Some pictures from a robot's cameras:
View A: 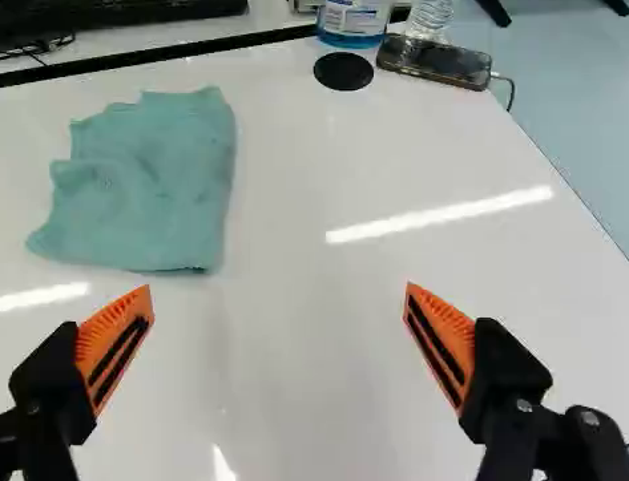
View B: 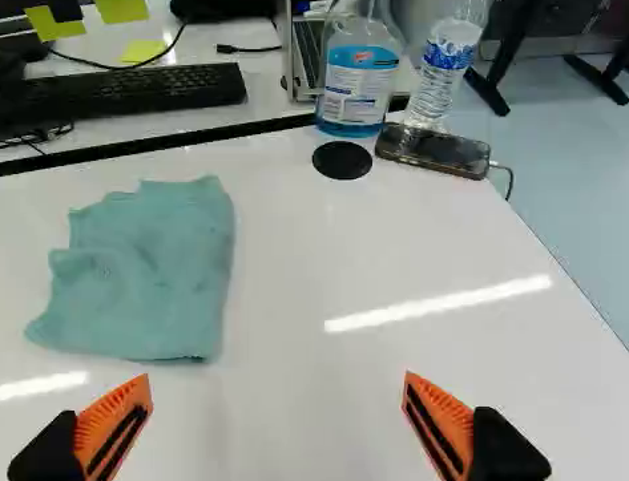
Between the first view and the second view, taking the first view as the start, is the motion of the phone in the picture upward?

No

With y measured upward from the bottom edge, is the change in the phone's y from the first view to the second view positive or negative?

Negative

